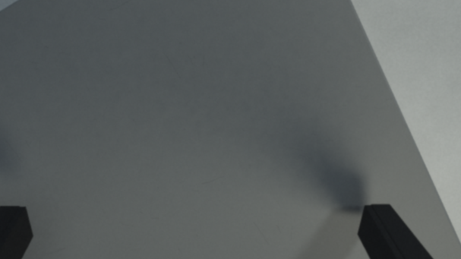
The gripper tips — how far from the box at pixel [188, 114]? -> 2.9 centimetres.
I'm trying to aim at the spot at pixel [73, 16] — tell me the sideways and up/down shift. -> Left: 3.5 centimetres, up: 4.9 centimetres.
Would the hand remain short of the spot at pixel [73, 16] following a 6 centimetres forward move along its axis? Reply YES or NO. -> NO.
